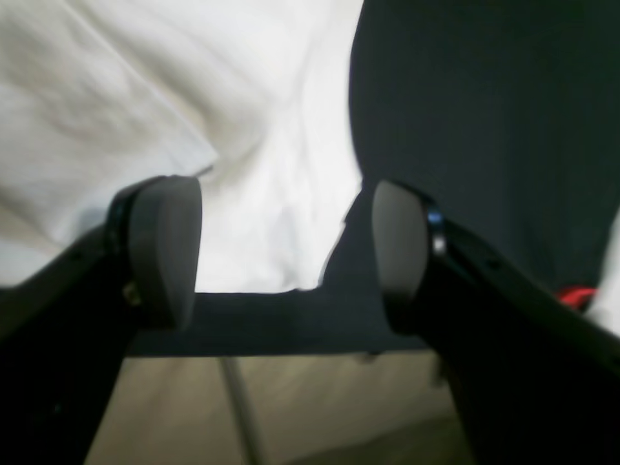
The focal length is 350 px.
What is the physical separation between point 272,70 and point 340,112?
4.3cm

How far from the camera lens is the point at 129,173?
144 millimetres

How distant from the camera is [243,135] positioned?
15.9 cm

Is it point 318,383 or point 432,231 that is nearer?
point 432,231

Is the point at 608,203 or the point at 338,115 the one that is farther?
the point at 608,203

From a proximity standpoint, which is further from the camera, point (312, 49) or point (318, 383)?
point (318, 383)

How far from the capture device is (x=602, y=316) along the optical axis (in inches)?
14.26

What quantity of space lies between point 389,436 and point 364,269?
1.373m

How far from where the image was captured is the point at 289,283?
204 mm

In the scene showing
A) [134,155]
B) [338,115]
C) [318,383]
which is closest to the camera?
[134,155]

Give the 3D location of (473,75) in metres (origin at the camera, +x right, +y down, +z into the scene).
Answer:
(0.094, -0.091, 0.211)

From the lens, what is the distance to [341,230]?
0.679 ft

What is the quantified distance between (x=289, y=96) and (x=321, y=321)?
0.134 m

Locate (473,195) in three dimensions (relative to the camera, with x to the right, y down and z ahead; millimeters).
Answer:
(107, -24, 241)

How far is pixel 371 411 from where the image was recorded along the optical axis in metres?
1.268

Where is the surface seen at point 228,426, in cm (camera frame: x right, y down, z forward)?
(-23.5, 56.0, 100.2)

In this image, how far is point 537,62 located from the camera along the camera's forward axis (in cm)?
22.9

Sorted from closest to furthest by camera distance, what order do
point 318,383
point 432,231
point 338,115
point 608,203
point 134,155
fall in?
point 432,231, point 134,155, point 338,115, point 608,203, point 318,383

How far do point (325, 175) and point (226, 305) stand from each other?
89mm

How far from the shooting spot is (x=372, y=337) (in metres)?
0.245

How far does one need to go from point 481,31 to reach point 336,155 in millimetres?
109

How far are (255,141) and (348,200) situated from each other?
0.212 ft

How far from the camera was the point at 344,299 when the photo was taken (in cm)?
22.5
